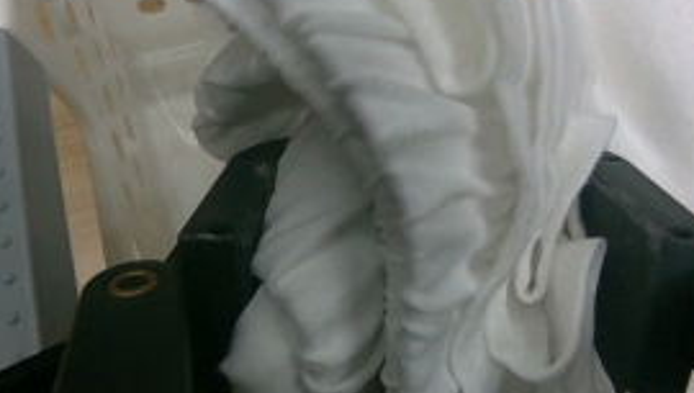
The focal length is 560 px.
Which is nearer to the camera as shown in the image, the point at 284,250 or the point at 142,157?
the point at 284,250

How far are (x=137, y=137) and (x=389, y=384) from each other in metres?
0.128

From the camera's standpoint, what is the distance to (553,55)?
0.268 feet

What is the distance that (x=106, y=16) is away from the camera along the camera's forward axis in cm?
17.4

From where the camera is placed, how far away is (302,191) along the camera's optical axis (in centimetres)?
8.6

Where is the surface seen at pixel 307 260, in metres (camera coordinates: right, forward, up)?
(-0.006, 0.082, -0.009)

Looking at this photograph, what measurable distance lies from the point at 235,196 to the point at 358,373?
0.105ft

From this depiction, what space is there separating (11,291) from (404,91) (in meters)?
0.066

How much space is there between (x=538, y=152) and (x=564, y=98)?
0.038 ft

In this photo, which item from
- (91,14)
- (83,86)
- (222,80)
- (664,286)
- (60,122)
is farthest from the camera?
(60,122)

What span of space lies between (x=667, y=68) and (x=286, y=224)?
0.597 feet

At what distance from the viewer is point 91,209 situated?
176mm

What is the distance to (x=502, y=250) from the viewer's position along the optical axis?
0.080 meters

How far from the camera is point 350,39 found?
3.04 inches

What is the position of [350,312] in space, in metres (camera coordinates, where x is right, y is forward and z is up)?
(0.001, 0.080, -0.016)

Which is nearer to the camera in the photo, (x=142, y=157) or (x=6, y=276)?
(x=6, y=276)

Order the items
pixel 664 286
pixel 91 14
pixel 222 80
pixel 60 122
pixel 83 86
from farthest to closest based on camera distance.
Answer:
pixel 60 122, pixel 91 14, pixel 83 86, pixel 222 80, pixel 664 286

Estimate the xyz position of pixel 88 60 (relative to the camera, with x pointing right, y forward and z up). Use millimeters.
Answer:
(-69, 149, 36)

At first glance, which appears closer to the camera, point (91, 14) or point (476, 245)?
point (476, 245)

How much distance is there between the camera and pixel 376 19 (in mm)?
77

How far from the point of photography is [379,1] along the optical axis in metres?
0.077

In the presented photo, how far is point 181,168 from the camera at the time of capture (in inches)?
7.20

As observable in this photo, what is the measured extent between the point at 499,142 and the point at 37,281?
0.073 m
